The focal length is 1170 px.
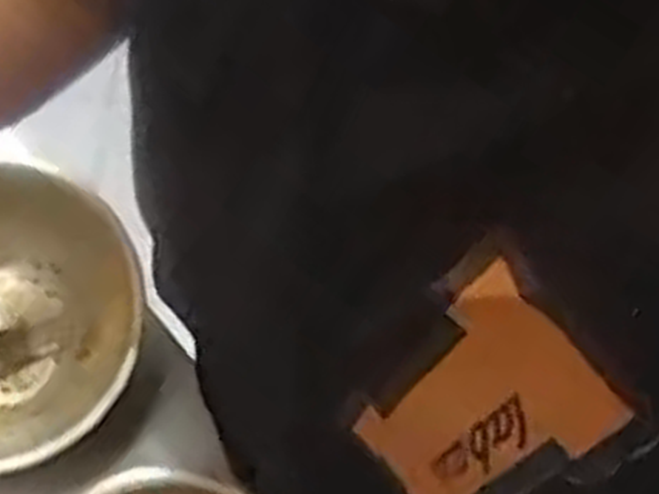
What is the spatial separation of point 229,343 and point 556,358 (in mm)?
255

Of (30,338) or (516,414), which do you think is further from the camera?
(30,338)

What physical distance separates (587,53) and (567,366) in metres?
0.232

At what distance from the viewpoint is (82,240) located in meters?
0.765

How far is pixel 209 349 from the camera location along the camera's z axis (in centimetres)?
48.9

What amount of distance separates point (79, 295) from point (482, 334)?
53.1cm

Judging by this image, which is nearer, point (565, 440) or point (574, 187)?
point (565, 440)

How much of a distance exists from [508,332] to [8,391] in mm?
544

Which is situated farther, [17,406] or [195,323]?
[17,406]

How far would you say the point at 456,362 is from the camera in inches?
11.03

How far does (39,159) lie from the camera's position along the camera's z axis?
30.15 inches

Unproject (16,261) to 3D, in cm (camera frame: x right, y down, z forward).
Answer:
(-20.6, 1.0, 75.4)

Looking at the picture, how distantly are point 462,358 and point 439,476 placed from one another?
55 millimetres

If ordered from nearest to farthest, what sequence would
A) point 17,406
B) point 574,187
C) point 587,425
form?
point 587,425, point 574,187, point 17,406

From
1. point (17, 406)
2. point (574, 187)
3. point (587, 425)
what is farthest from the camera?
point (17, 406)

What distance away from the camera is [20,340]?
2.462 ft

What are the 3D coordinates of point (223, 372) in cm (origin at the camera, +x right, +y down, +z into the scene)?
(-4.5, 5.4, 49.8)

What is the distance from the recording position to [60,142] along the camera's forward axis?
2.528 feet

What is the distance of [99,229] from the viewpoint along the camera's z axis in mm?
768

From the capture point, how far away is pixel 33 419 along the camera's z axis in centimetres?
72.4

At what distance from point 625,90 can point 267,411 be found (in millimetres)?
195

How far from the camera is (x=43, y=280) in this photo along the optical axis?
2.484 feet

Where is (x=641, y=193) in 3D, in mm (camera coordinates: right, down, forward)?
(114, -20, 450)
